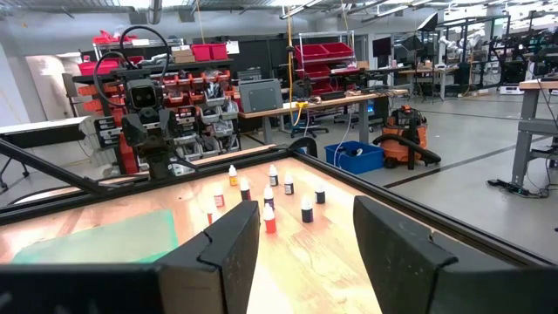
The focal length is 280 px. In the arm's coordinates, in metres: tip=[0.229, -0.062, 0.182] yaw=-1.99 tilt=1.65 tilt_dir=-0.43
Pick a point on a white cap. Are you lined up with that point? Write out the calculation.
White cap: pixel (268, 215)
Going straight down, the gripper lands: below the image
Gap right in the image: about -0.048 m
Gap up in the image: about 0.310 m
Image right, in the arm's axes = (cos(yaw), sin(yaw)) = (cos(-1.99), sin(-1.99)) = (-0.407, -0.913)
Image up, in the arm's axes = (-sin(yaw), cos(yaw)) = (0.913, -0.407)
Move = gap right * image right + gap up * image up = -0.048 * (-0.407, -0.913) + 0.310 * (0.913, -0.407) = (0.303, -0.082) m
Target = tip + move = (0.229, -0.062) + (0.303, -0.082) = (0.532, -0.144) m
Length of the move = sqrt(0.303^2 + (-0.082)^2) = 0.314 m
Lined up (within 0.02 m)? 0.314 >= 0.02, so no
